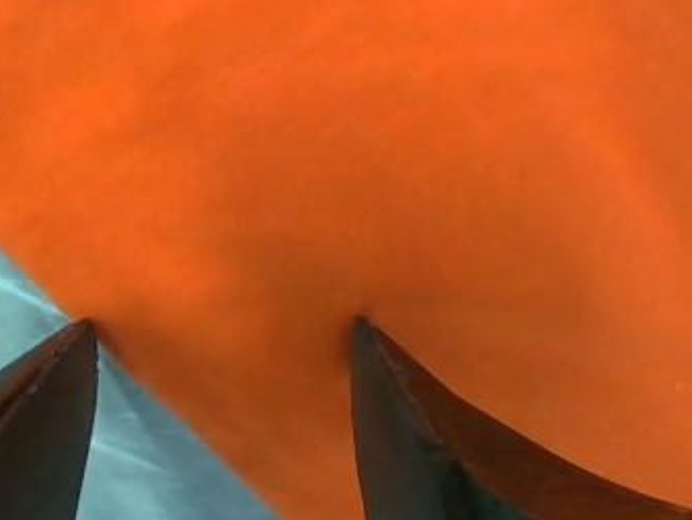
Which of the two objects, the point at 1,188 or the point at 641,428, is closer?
the point at 1,188

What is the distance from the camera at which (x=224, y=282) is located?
0.146 m

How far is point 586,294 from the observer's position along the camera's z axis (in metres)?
0.147

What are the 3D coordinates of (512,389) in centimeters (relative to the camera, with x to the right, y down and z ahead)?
(3.1, 2.4, 15.7)

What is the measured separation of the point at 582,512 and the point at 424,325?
0.081 m

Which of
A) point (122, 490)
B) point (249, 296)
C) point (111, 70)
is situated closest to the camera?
point (111, 70)

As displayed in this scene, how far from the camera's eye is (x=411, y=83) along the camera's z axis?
12.9cm

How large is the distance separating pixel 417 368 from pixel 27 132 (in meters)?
0.075

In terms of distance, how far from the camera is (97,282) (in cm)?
14.6

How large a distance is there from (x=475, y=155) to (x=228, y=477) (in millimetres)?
84

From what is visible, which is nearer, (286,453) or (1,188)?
(1,188)

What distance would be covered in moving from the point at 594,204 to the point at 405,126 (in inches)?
1.36

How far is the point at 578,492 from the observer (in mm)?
78

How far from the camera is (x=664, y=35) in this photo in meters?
0.126

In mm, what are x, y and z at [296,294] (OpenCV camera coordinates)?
(-9, 6, 147)

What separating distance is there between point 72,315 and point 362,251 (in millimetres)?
56

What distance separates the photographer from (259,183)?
137 mm

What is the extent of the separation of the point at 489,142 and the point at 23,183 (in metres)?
0.080

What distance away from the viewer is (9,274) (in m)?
0.145

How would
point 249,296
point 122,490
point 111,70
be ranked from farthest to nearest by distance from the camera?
point 122,490 > point 249,296 > point 111,70

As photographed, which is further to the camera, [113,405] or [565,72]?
[113,405]

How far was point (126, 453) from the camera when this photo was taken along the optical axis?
0.165 metres

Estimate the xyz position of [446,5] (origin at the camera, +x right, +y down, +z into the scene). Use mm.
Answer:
(15, -39, 124)
